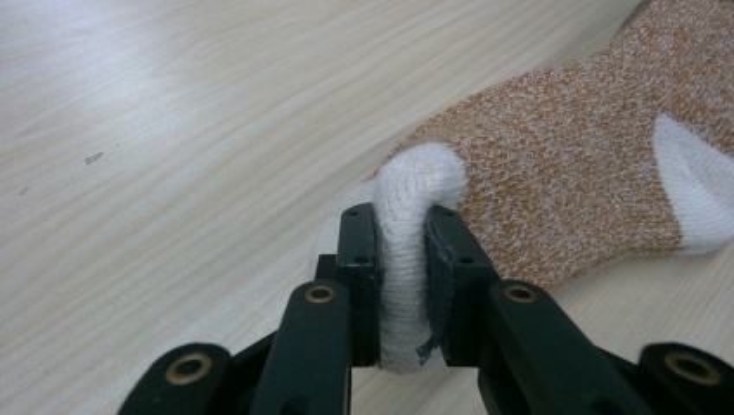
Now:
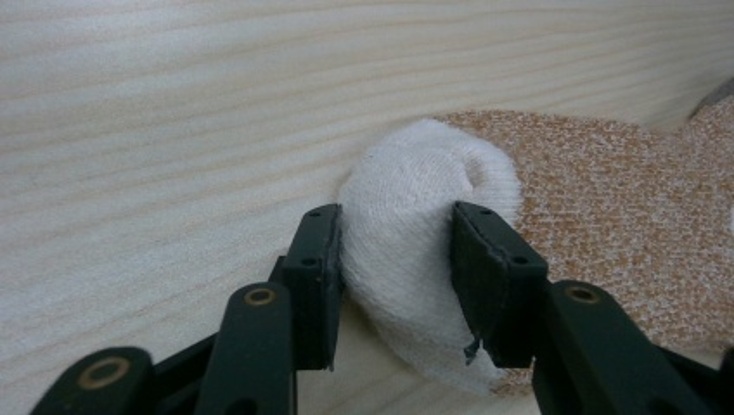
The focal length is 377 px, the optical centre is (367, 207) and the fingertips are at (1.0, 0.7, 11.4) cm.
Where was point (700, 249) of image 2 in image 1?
[619, 172]
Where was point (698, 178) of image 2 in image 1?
[622, 98]
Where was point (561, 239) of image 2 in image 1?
[501, 206]
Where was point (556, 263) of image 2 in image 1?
[492, 230]
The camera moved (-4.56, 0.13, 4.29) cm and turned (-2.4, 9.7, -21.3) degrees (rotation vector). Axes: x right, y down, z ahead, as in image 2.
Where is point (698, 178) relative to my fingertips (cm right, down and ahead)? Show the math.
In image 1: (622, 98)
Lens distortion: small
Without the rotation = (622, 98) rotated by (2.4, -9.7, 21.3) degrees = (562, 173)
Parallax in x = 562 − 698 = -136 px
Pixels from centre = 562 − 367 = 195 px
Depth = (focal length × move right − pixels from centre × move ahead) / parallax = (377 × (-4.56) − 195 × 4.29) / (-136) = (-1719.12 − 836.55) / (-136) = -2555.67 / (-136) = 18.8 cm
Right of the camera ≈ 16.7 cm
Down from the camera ≈ -1.5 cm
From the fingertips = (right, down, depth) − fingertips = (16.7, -1.5, 18.8) − (1.0, 0.7, 11.4) = (15.7, -2.2, 7.4) cm
Between the fingers? no
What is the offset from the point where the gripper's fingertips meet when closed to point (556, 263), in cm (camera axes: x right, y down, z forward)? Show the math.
In image 1: (492, 230)
Lens distortion: small
Without the rotation = (492, 230) rotated by (2.4, -9.7, 21.3) degrees = (412, 244)
Parallax in x = 412 − 556 = -144 px
Pixels from centre = 412 − 367 = 45 px
Depth = (focal length × move right − pixels from centre × move ahead) / parallax = (377 × (-4.56) − 45 × 4.29) / (-144) = (-1719.12 − 193.05) / (-144) = -1912.17 / (-144) = 13.3 cm
Right of the camera = (x − centre x) × depth / focal length = (556 − 367) × 13.3 / 377 = 6.7 cm
Down from the camera = (y − centre y) × depth / focal length = (263 − 207) × 13.3 / 377 = 2.0 cm
From the fingertips = (right, down, depth) − fingertips = (6.7, 2.0, 13.3) − (1.0, 0.7, 11.4) = (5.7, 1.3, 1.9) cm
Between the fingers? no
